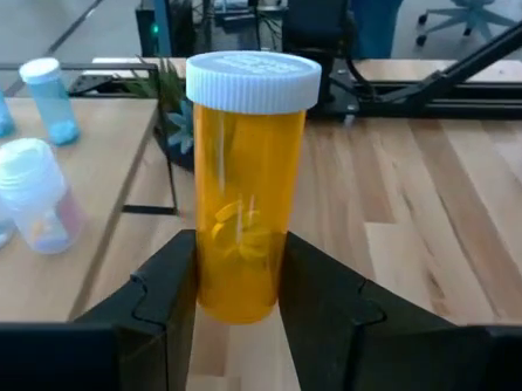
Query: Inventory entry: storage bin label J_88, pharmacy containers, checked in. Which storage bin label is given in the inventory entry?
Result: J_88
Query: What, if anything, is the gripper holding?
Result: An orange pill bottle with a white cap
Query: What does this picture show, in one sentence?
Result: A robot-style gripper is holding up an orange pill bottle with a white cap in a room with wooden work surfaces.
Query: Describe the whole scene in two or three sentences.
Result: A black two-fingered gripper holds an orange translucent pill bottle with a white ribbed cap above a wooden surface. To the left, several clear containers, some with blue contents, stand on another wooden surface. A plant, black frame parts and the base of a wheeled chair are visible in the background.
